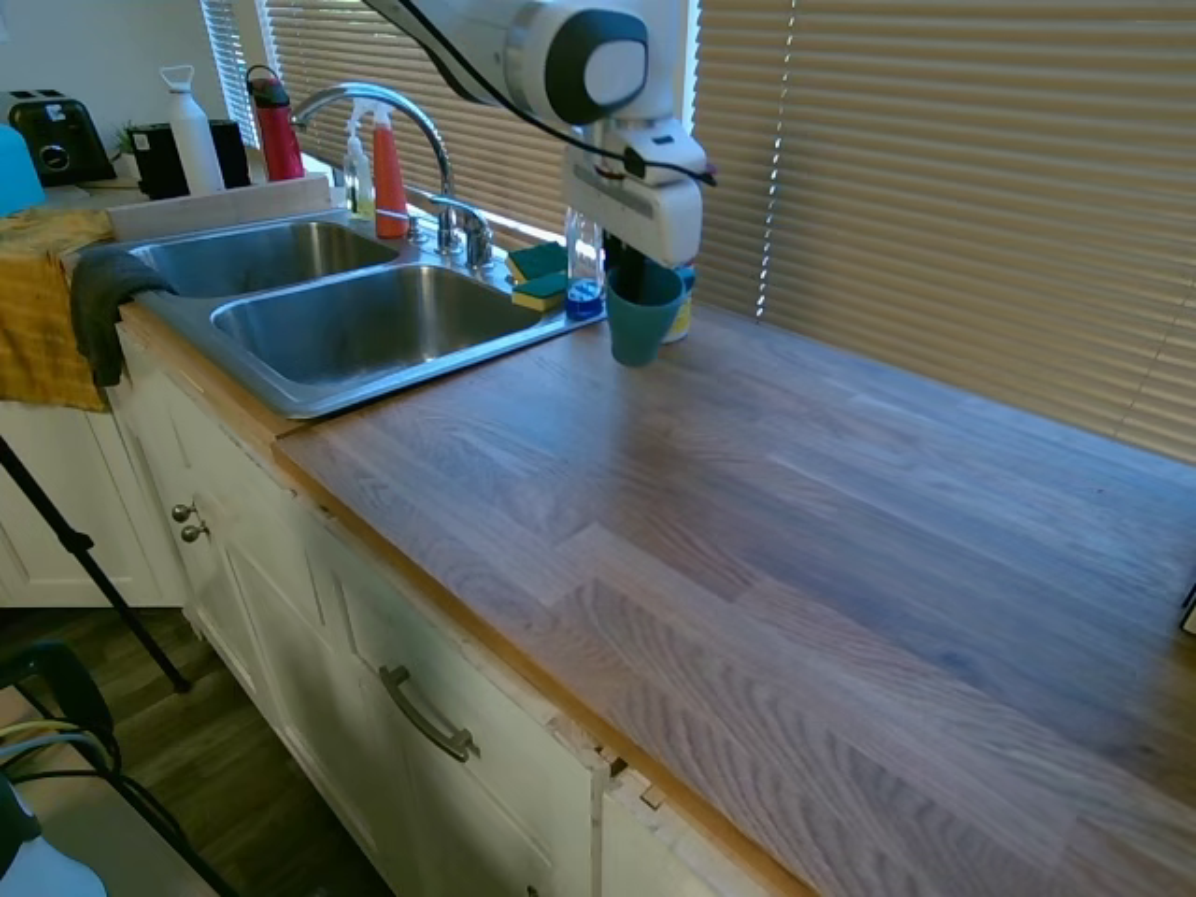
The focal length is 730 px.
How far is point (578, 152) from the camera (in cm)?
75.6
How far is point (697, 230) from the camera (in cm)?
68.3
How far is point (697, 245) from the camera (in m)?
0.691
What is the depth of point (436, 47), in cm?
60.3
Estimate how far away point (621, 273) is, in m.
0.781
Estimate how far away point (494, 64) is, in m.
0.591
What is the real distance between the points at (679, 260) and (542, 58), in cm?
21.4
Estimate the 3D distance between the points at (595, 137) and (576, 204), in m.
0.124
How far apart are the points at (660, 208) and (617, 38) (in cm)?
14.5
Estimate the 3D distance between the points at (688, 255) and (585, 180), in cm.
15.8
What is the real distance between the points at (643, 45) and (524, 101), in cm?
10.6
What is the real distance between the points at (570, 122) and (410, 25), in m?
0.143
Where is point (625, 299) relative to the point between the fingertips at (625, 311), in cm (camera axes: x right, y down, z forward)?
-0.1, -0.7, -2.6
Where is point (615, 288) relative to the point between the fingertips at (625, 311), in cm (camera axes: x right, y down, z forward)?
-1.1, -2.1, -2.2
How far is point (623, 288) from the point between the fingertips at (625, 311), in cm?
3.9
